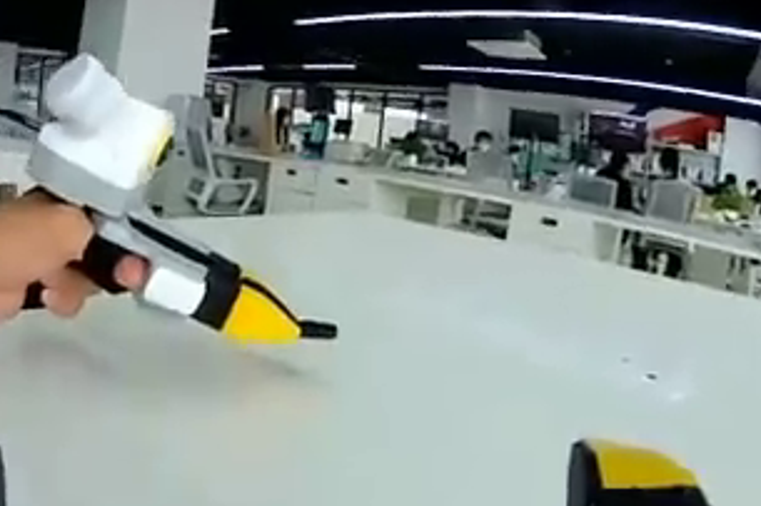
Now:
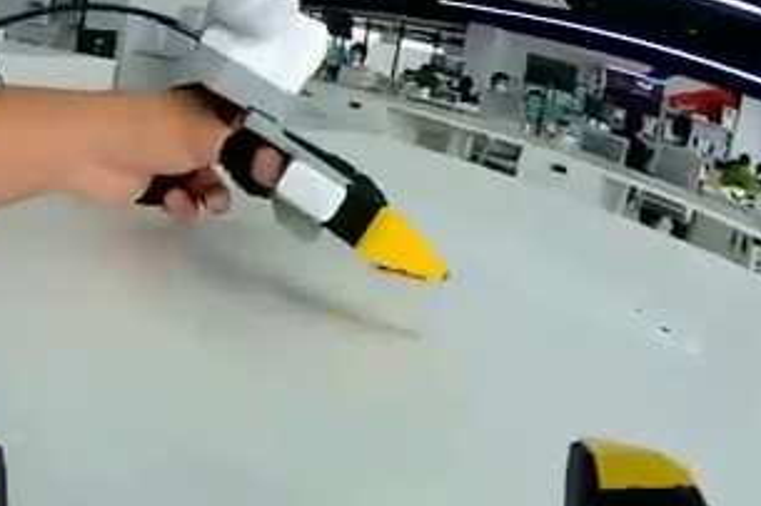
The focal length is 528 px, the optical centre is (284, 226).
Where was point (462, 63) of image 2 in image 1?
[447, 126]
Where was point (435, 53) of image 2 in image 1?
[419, 119]
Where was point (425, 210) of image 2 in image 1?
[407, 282]
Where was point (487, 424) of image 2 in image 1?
[460, 481]
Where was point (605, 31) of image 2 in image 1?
[583, 75]
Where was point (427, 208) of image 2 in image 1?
[410, 279]
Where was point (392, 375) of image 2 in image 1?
[368, 443]
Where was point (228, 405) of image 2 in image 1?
[213, 480]
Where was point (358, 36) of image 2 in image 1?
[342, 109]
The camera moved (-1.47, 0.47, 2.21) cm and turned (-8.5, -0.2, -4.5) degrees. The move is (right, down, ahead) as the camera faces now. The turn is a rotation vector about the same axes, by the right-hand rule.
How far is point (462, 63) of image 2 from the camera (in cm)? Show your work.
Match in image 1: (447, 126)
Lens distortion: too large to triangulate
Depth by eye ≈ 485.9 cm
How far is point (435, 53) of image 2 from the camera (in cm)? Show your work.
Match in image 1: (419, 119)
Lens distortion: too large to triangulate
Depth by eye ≈ 487.6 cm
